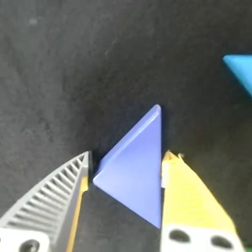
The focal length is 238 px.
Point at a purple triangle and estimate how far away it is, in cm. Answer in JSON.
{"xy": [136, 168], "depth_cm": 10.3}
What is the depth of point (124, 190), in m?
0.11
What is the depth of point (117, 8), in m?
0.08
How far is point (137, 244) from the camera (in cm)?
13.5
